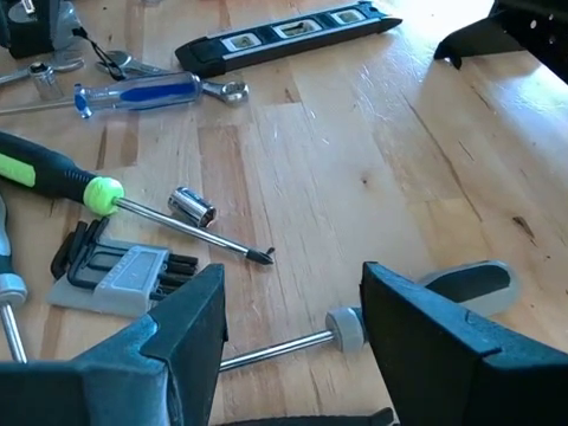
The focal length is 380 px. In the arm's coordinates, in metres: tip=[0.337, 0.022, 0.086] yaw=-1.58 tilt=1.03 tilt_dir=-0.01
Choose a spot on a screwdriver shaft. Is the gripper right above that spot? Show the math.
Screwdriver shaft: pixel (271, 348)
Spot straight below the gripper: (279, 375)
Gap right in the image: about -0.004 m
Gap up in the image: about 0.012 m
Image right, in the arm's axes = (cos(yaw), sin(yaw)) = (cos(-1.58), sin(-1.58)) = (-0.009, -1.000)
Image up, in the arm's axes = (-sin(yaw), cos(yaw)) = (1.000, -0.009)
Move = gap right * image right + gap up * image up = -0.004 * (-0.009, -1.000) + 0.012 * (1.000, -0.009) = (0.012, 0.004) m
New position = tip + move = (0.337, 0.022) + (0.012, 0.004) = (0.349, 0.026) m
Distance to move = sqrt(0.012^2 + 0.004^2) = 0.013 m
Lined up (within 0.02 m)? 0.013 < 0.02, so yes
